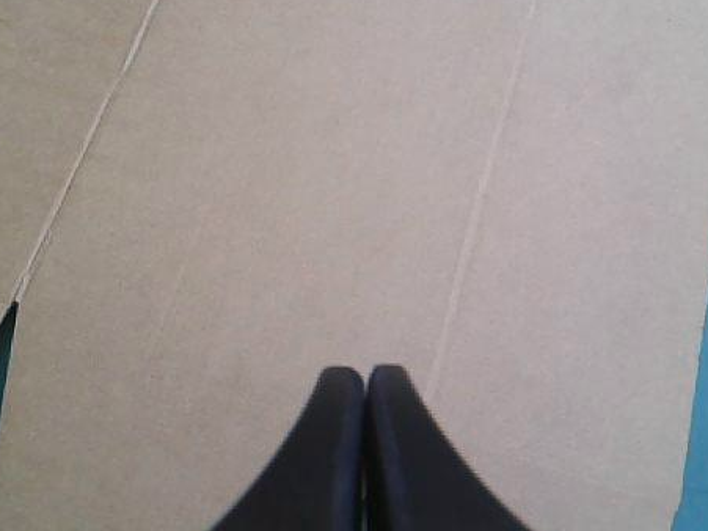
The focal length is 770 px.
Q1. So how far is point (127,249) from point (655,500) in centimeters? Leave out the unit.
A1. 24

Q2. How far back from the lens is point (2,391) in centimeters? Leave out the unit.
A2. 33

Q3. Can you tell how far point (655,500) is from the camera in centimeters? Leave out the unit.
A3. 30

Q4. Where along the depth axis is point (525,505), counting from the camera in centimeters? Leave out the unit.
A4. 31

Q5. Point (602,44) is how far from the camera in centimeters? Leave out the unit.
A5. 36

